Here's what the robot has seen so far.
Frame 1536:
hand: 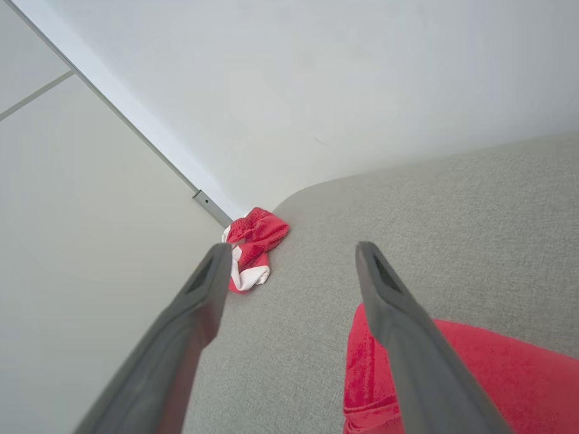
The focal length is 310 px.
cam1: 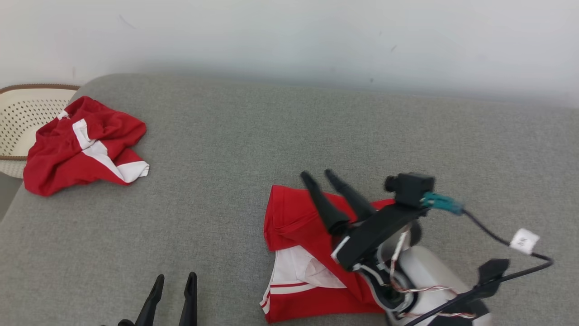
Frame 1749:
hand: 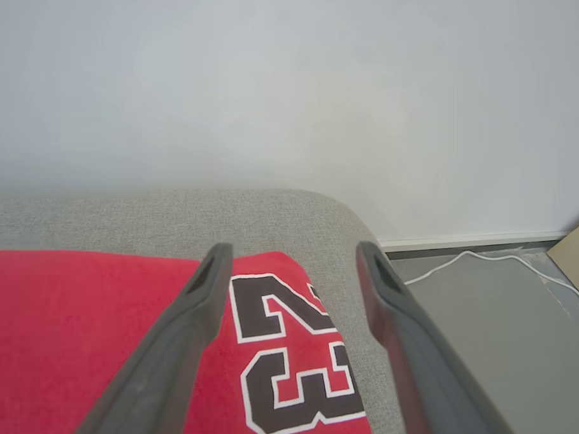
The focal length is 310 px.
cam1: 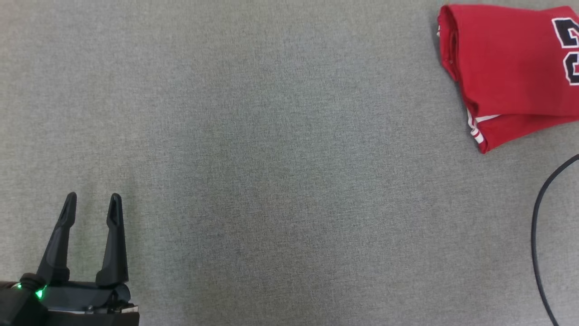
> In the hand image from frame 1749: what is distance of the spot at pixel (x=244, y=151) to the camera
About 460mm.
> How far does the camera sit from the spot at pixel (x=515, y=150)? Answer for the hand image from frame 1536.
308mm, roughly.
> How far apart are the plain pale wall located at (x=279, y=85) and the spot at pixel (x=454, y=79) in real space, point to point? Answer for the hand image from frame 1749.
Looks like 262mm.
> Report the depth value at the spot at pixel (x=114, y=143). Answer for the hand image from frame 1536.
Roughly 955mm.
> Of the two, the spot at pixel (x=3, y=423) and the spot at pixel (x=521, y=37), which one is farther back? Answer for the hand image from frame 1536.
Looks like the spot at pixel (x=3, y=423).
